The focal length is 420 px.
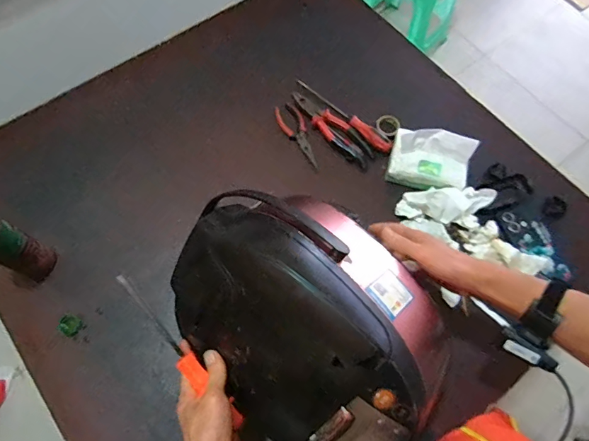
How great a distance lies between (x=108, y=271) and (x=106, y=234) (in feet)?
0.231

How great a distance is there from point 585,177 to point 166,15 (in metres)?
1.807

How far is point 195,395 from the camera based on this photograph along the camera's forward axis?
1.612 feet

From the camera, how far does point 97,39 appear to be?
52.60 inches

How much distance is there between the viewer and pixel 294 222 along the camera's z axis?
48.3cm

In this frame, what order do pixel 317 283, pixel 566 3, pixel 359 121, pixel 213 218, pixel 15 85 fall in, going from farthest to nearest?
pixel 566 3 > pixel 15 85 > pixel 359 121 > pixel 213 218 > pixel 317 283

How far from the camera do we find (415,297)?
19.28 inches

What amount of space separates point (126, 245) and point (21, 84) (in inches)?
30.83

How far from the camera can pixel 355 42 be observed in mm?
894

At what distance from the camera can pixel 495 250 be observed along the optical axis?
28.30 inches

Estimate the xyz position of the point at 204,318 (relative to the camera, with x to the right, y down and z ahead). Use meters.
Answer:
(-0.106, 0.116, 0.502)

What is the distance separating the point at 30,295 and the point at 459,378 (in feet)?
2.360

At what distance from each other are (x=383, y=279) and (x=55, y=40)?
126.6 cm

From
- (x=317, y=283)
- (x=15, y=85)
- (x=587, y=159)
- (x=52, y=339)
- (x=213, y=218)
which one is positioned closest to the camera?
(x=317, y=283)

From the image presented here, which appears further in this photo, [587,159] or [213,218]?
[587,159]

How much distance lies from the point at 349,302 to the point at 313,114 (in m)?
0.497

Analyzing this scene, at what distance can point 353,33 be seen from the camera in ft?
2.936

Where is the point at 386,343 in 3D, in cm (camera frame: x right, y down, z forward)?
(9.4, 12.6, 42.6)

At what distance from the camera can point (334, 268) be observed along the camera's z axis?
0.455 meters

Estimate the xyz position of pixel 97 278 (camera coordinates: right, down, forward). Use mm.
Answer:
(-336, 100, 738)

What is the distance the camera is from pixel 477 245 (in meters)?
0.737

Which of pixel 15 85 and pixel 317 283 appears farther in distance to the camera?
pixel 15 85

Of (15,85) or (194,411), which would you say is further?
(15,85)
